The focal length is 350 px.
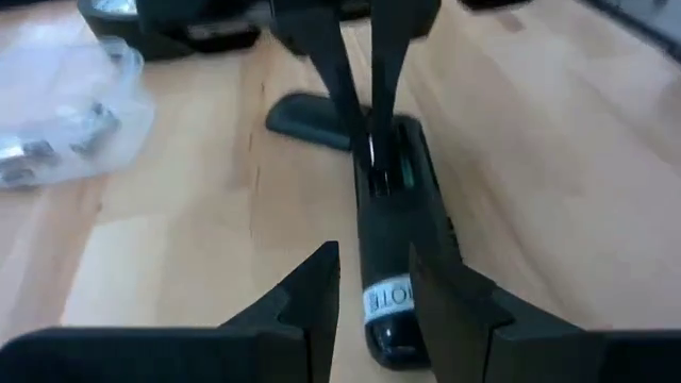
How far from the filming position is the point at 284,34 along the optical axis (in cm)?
15.2

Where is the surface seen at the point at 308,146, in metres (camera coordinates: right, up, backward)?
(-0.022, 0.031, -0.215)

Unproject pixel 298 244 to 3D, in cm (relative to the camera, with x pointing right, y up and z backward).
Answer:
(-2.2, -2.4, -17.0)

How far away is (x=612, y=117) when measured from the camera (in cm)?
20.1

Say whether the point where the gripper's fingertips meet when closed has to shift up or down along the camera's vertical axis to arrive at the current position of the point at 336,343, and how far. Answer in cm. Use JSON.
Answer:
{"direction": "down", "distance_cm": 4.0}

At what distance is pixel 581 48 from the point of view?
0.821 feet

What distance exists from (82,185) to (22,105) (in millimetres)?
145

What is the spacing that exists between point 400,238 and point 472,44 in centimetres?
20.4

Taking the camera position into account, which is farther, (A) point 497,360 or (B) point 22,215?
(B) point 22,215

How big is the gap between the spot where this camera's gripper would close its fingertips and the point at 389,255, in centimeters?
3.1

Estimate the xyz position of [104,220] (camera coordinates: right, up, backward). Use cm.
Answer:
(-13.6, -1.4, -19.5)

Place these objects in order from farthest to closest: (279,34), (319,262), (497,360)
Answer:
(279,34)
(319,262)
(497,360)

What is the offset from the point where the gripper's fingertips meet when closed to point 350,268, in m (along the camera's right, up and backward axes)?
(-0.007, -0.014, -0.049)

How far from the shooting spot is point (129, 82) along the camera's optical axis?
293 millimetres

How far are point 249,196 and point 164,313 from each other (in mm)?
72

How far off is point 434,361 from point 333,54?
12.8 cm

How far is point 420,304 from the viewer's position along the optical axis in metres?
0.093

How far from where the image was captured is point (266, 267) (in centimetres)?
16.4

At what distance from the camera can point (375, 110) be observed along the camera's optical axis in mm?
165

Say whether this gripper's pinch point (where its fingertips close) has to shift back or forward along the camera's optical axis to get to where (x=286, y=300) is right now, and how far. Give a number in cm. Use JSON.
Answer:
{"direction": "back", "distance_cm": 4.2}

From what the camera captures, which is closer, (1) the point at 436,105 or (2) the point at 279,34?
(2) the point at 279,34

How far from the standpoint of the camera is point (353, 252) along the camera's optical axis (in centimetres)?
16.4

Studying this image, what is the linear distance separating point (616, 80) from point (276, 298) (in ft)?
0.865

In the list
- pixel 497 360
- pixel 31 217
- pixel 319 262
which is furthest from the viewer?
pixel 31 217

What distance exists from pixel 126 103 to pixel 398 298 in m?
0.264

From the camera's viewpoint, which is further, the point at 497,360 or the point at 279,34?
the point at 279,34

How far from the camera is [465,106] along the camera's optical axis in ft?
0.729
